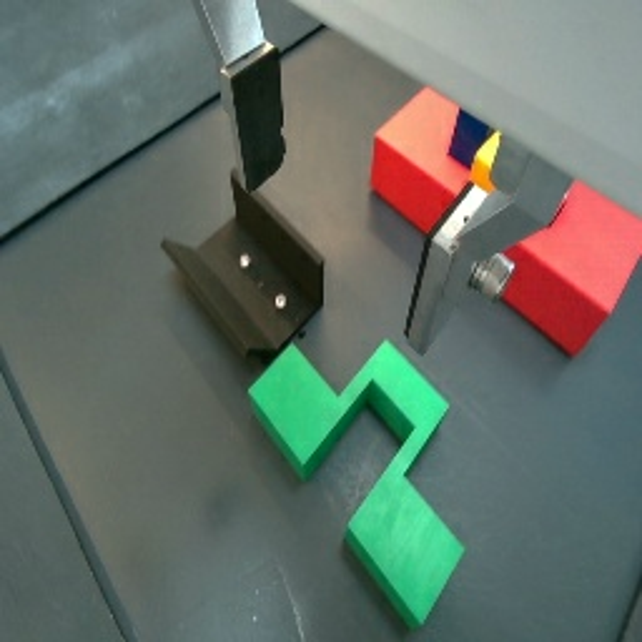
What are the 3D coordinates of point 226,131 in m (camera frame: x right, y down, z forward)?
(-0.104, -0.169, 0.467)

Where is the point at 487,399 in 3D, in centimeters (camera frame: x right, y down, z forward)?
(14.2, 4.9, 31.9)

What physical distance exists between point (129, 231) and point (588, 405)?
1.435 ft

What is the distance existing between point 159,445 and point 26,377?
131mm

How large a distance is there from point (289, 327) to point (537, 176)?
0.868 ft

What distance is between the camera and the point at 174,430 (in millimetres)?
307

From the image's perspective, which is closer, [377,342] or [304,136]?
[377,342]

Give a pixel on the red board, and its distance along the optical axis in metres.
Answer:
(590, 264), 0.309 metres

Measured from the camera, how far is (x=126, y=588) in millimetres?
260

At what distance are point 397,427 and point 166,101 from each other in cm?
38.4

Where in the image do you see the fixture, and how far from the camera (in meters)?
(247, 277), 0.364 meters

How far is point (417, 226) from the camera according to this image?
0.399 metres

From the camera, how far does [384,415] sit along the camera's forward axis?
1.001 ft

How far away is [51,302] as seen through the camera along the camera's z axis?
1.182 ft

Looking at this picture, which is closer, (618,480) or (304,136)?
(618,480)

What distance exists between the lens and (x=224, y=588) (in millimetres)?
260

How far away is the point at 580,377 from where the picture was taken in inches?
12.87

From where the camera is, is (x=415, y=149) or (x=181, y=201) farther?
(x=181, y=201)

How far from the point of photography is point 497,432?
1.006 ft
